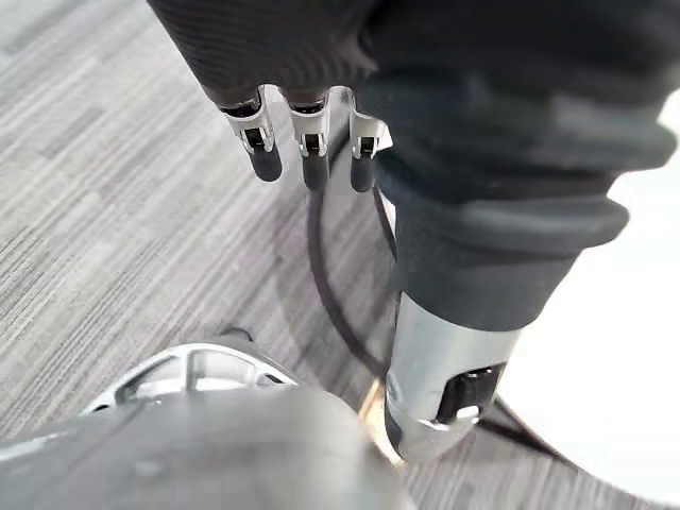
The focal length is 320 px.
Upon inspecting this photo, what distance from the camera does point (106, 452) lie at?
175 mm

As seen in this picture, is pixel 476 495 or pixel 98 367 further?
pixel 476 495

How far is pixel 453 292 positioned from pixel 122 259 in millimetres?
608

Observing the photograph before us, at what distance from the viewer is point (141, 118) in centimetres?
59.2

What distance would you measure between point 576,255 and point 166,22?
10.0 cm

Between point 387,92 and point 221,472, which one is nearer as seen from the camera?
point 387,92

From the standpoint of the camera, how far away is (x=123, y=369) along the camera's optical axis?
0.50m

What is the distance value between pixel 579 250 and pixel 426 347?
4.5cm

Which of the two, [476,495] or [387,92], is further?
[476,495]

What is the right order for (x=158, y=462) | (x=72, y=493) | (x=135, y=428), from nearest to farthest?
(x=72, y=493) < (x=158, y=462) < (x=135, y=428)

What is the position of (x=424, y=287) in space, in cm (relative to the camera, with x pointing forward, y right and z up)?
(8.0, 1.9, -0.6)

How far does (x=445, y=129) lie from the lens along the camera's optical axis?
5.8cm

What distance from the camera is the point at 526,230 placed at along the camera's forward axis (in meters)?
0.06

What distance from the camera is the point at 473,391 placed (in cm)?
10.1

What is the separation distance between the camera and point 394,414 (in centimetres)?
12.4

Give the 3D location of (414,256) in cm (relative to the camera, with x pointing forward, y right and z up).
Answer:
(7.8, 1.6, 0.2)

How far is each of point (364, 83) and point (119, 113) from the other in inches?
27.75

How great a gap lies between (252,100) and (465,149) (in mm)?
78

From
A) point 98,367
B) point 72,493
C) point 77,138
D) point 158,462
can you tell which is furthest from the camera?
point 77,138

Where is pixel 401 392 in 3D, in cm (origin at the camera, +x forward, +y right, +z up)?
(11.3, 1.8, -4.5)

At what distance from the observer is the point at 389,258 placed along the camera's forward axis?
2.088 ft

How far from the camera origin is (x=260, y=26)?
0.07m

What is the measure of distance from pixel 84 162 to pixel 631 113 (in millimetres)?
723
